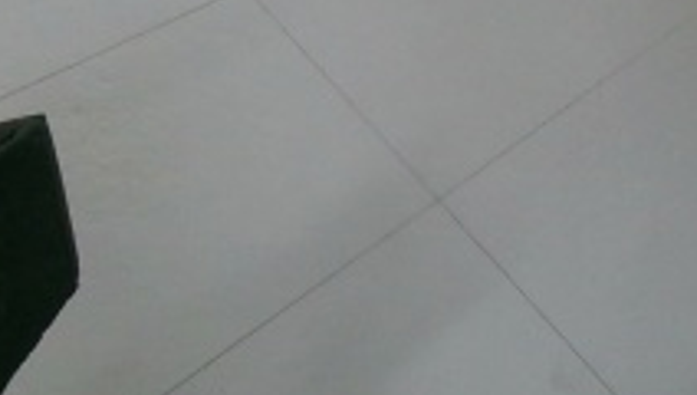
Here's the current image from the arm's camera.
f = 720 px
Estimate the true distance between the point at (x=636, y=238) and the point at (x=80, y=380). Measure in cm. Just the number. 15.4
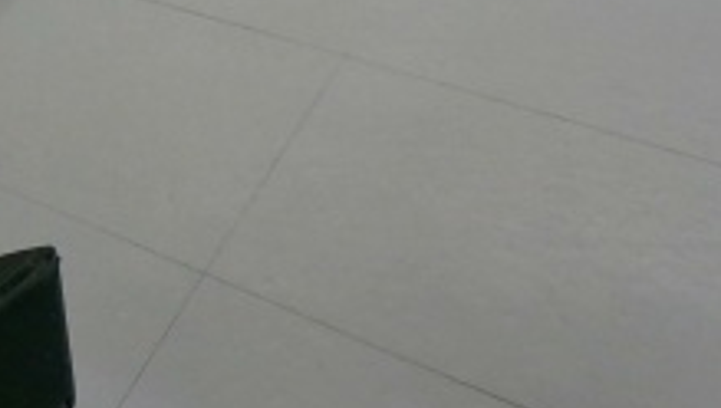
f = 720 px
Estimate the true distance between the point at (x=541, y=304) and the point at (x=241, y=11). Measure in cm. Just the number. 15.3
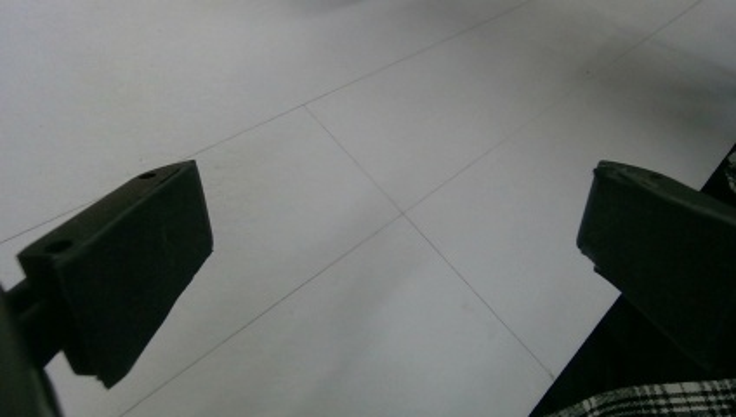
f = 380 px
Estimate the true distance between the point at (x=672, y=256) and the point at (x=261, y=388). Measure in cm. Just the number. 14.5
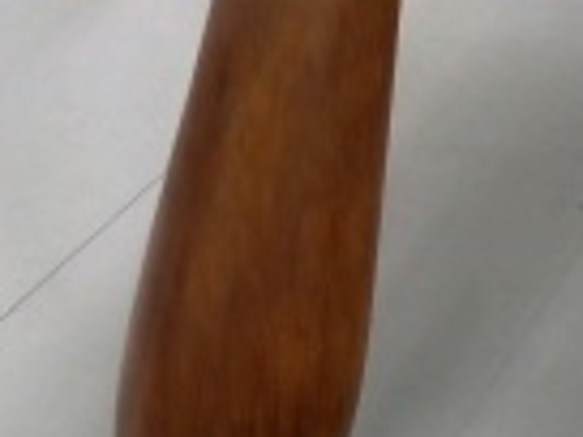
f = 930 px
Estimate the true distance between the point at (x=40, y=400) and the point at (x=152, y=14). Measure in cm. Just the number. 11.8
